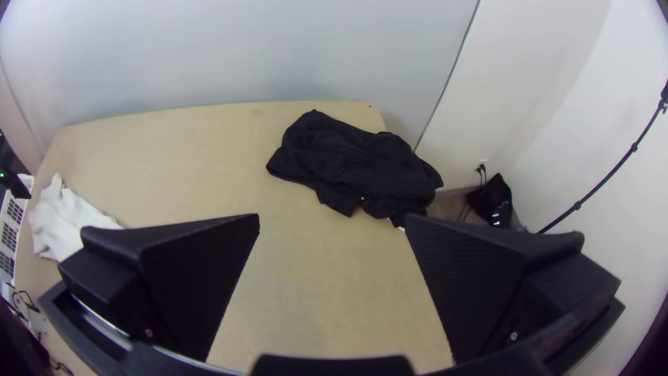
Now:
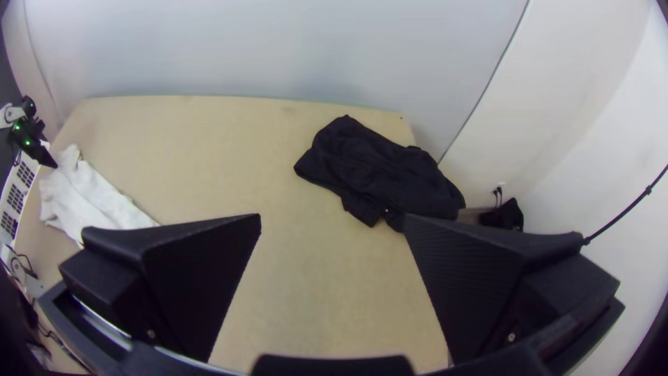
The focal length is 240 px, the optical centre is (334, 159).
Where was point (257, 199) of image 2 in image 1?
[234, 202]
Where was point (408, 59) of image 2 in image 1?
[370, 47]
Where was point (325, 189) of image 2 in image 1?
[299, 185]
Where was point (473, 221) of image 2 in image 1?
[461, 202]
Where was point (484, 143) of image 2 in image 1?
[460, 122]
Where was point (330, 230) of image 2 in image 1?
[308, 225]
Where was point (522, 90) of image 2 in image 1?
[491, 65]
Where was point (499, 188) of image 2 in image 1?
[482, 165]
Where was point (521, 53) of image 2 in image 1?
[486, 28]
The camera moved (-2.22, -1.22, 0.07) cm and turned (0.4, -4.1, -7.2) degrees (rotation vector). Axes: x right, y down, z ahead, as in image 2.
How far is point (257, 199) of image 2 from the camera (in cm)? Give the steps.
In image 1: (234, 202)
Lens distortion: too large to triangulate
Depth ≈ 41.8 cm
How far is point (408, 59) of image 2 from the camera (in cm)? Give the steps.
In image 1: (370, 47)
Lens distortion: too large to triangulate
Depth ≈ 57.6 cm
